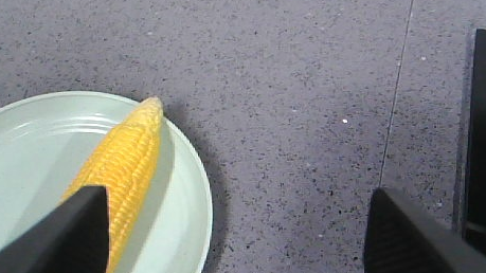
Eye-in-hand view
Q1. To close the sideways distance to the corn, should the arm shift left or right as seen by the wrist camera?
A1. left

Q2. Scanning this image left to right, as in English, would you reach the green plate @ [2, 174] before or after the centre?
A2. before

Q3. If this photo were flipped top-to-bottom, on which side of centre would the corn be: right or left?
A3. left

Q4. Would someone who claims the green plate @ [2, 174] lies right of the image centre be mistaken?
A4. yes

